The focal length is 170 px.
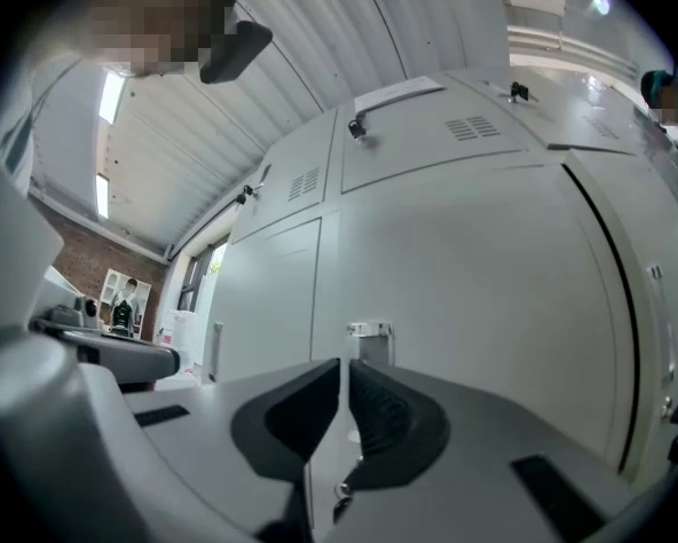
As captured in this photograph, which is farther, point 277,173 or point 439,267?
point 277,173

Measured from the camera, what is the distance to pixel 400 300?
5.76 inches

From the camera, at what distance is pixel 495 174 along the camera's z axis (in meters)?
0.134

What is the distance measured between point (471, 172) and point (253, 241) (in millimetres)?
361

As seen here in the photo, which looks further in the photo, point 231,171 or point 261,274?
point 231,171

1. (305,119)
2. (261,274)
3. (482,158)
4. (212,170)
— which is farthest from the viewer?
(212,170)

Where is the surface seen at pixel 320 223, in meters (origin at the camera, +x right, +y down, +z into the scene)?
(-0.027, -0.066, 0.236)

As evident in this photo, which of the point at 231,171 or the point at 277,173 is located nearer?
the point at 277,173

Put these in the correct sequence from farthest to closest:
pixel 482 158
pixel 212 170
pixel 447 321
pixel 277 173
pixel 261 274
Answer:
pixel 212 170
pixel 277 173
pixel 261 274
pixel 482 158
pixel 447 321

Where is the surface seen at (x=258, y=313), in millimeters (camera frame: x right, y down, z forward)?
(-117, 60, 234)

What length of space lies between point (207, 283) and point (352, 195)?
108.92 inches

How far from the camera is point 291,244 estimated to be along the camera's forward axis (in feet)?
0.820

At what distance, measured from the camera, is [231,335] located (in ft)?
0.823

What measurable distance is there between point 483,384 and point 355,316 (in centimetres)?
12.3

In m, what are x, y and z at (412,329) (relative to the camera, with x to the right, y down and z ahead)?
(0.061, 0.048, 0.132)

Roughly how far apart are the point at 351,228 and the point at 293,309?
0.120m

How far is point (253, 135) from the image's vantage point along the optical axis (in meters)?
1.355

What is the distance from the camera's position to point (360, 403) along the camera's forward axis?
3.50 inches

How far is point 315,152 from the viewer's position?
338 mm

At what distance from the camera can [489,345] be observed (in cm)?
9.8

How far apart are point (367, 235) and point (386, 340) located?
0.369 ft

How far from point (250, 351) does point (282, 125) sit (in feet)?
6.168

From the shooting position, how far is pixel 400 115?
255 mm
